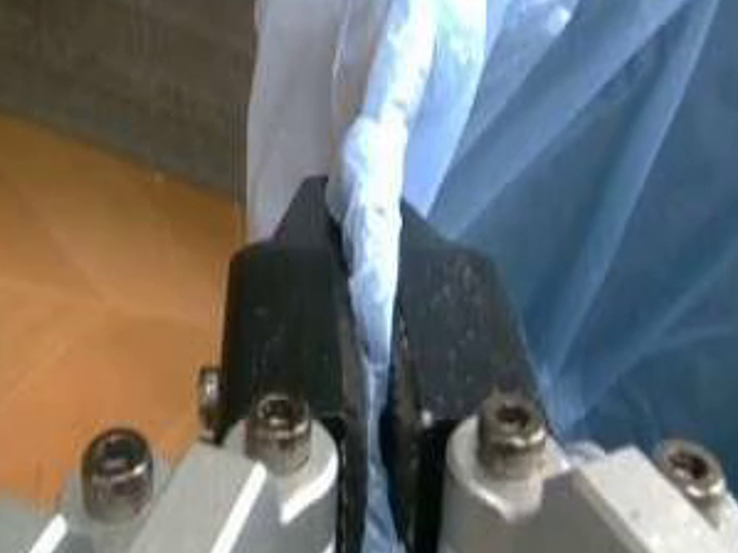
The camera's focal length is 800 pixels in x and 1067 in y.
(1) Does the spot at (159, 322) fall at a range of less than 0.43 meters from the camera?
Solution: no
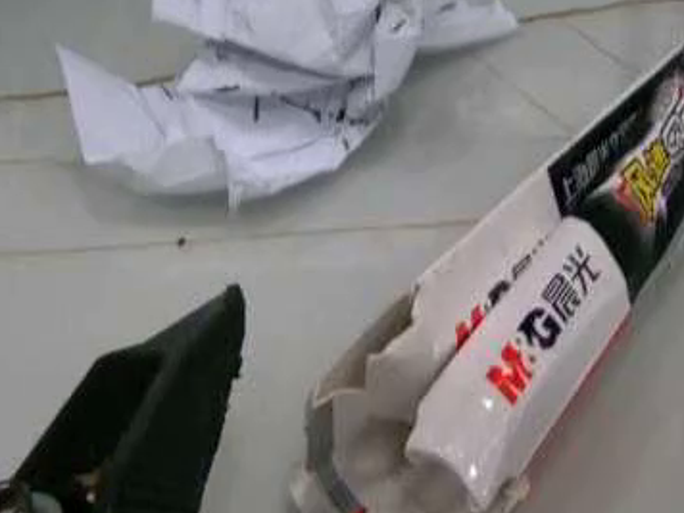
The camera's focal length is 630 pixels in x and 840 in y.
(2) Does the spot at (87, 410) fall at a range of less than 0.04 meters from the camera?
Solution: no
